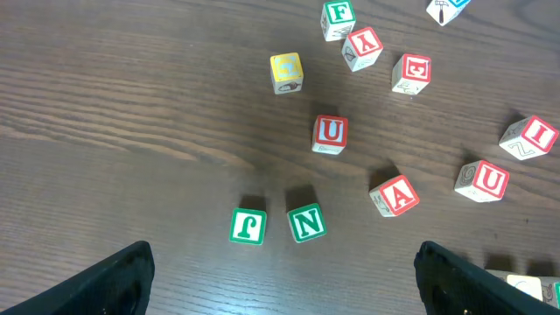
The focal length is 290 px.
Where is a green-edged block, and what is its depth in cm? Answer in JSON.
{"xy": [306, 220], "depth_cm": 25.7}
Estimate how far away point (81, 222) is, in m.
0.282
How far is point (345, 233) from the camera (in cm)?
28.6
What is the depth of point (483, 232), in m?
0.289
